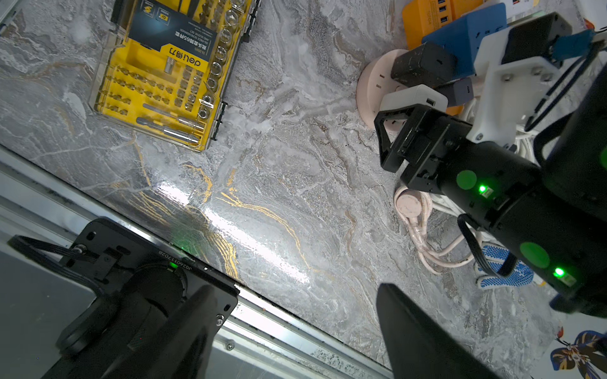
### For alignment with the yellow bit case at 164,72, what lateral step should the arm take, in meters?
Left 0.136 m.

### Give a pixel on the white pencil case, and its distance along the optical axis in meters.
No white pencil case in view, so I can't say.

